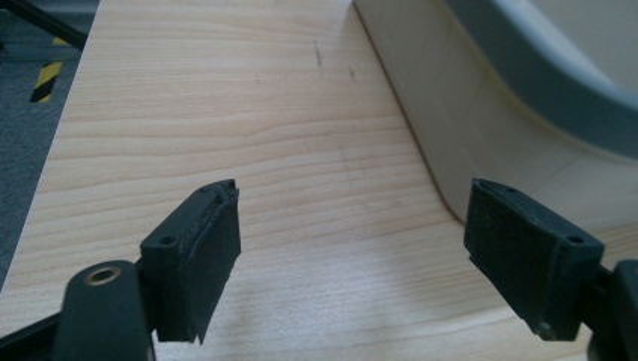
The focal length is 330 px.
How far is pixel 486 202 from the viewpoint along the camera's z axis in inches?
3.52

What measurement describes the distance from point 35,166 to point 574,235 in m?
1.09

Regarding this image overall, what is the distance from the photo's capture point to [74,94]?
0.18 meters

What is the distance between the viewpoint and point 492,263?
8.8 centimetres

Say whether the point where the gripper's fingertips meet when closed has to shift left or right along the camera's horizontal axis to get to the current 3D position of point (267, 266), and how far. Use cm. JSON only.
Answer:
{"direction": "left", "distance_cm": 3.2}

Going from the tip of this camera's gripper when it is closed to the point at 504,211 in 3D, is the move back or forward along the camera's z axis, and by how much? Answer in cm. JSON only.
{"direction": "back", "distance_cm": 3.0}

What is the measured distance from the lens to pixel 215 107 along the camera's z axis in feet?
0.62

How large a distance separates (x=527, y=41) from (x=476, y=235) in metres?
0.06

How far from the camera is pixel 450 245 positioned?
0.15 meters

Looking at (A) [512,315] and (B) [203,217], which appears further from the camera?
(A) [512,315]

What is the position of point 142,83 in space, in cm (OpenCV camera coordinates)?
(-10.4, -5.7, 19.2)

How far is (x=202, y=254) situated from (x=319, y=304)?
7.4cm

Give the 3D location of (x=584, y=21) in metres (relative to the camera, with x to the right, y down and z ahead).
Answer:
(0.212, -0.125, 0.257)

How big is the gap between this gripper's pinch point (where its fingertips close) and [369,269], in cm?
4.7

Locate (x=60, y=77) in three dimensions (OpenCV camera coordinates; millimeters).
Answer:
(-797, -318, 1003)

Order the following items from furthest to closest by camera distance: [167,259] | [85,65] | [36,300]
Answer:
1. [85,65]
2. [36,300]
3. [167,259]

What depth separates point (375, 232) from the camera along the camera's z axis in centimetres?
15.4

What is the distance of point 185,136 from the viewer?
17.4cm

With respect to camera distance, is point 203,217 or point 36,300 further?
point 36,300

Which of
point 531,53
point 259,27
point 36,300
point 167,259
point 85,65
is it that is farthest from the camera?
point 259,27

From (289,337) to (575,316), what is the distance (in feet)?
0.30

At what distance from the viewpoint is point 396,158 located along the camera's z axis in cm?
18.1

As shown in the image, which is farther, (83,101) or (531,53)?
(83,101)

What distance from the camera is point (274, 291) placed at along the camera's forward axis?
0.13 m

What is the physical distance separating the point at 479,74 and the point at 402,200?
0.07 meters

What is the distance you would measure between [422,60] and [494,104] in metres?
0.06

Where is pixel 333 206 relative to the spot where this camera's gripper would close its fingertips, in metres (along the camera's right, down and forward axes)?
(-0.003, 0.007, 0.047)
